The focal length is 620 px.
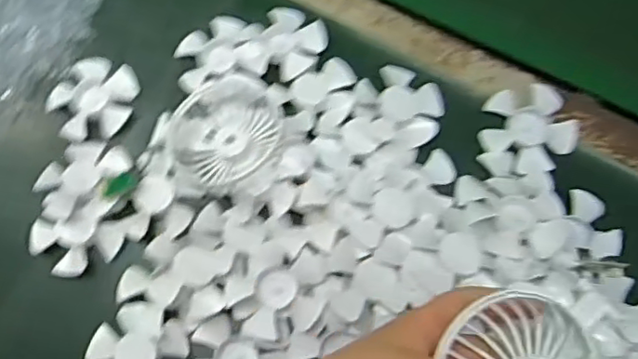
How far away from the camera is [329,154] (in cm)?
49.0

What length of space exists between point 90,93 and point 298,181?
0.196 m

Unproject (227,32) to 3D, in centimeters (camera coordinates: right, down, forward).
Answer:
(-7.8, -12.6, 53.7)

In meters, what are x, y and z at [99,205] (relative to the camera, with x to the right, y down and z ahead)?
(-0.169, 0.020, 0.491)

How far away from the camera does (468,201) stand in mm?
467

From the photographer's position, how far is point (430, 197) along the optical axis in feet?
1.546

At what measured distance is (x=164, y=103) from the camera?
0.526 meters

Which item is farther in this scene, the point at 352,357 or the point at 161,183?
the point at 161,183

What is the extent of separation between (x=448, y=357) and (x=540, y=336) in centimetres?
5.2

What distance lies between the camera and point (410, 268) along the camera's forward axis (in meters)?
0.438

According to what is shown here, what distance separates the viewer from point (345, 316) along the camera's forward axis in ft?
1.432

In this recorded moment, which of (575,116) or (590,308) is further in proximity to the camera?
(575,116)

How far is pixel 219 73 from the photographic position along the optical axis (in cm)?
52.5

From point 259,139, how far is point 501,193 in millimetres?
188

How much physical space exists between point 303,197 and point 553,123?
20.4 centimetres

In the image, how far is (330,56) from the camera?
0.519m

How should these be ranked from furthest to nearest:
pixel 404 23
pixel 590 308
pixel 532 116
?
1. pixel 404 23
2. pixel 532 116
3. pixel 590 308

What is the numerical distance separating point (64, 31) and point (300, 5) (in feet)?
0.684

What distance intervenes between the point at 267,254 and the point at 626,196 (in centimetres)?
37.6

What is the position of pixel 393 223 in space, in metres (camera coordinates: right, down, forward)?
(0.055, 0.032, 0.450)

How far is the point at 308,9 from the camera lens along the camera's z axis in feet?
1.790

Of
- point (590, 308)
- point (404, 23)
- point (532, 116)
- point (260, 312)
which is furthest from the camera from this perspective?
point (404, 23)

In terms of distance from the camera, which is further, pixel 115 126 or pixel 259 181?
pixel 115 126
